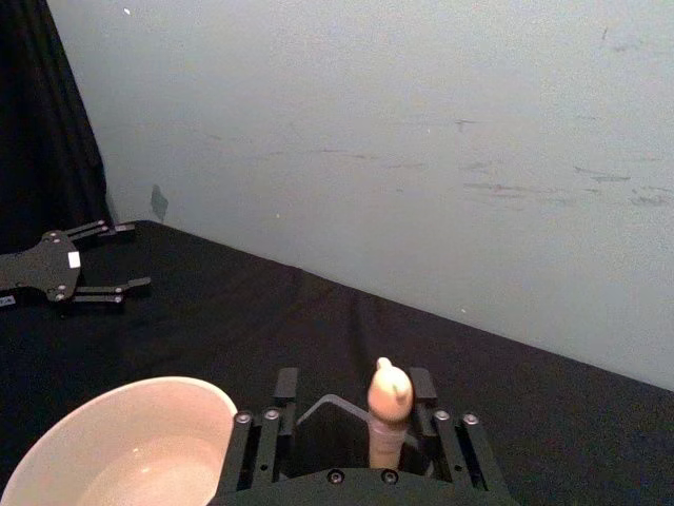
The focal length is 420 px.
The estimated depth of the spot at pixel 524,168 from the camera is 37.6 cm.
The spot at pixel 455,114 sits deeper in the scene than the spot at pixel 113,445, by 10.4 cm.
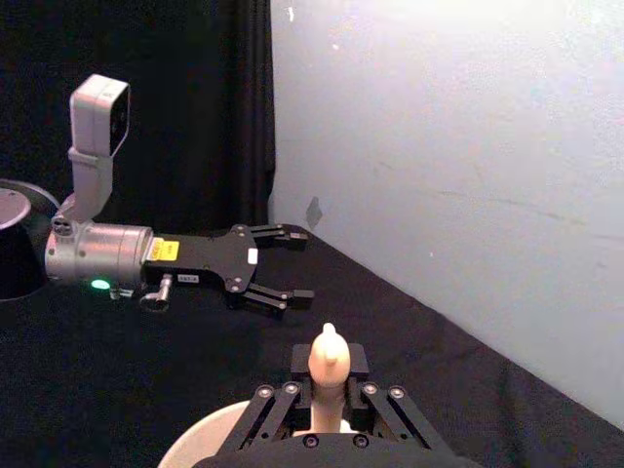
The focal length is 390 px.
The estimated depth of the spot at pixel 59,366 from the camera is 39.8 cm.
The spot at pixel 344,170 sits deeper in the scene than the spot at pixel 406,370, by 29.2 cm.
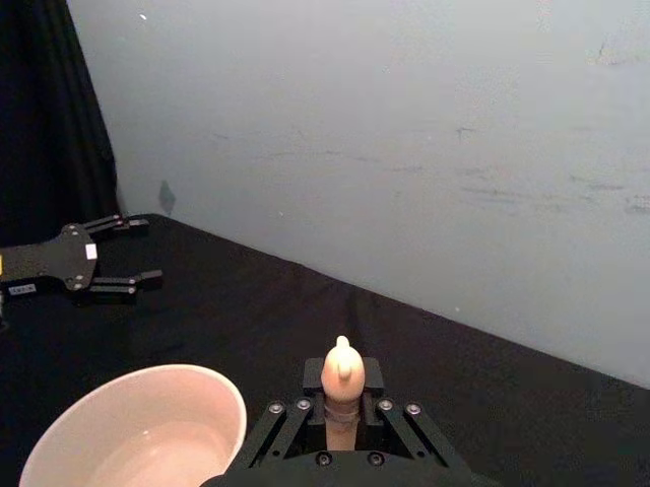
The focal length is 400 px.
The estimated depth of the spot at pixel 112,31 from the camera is 73.9 cm.
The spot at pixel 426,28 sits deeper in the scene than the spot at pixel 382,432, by 25.5 cm.
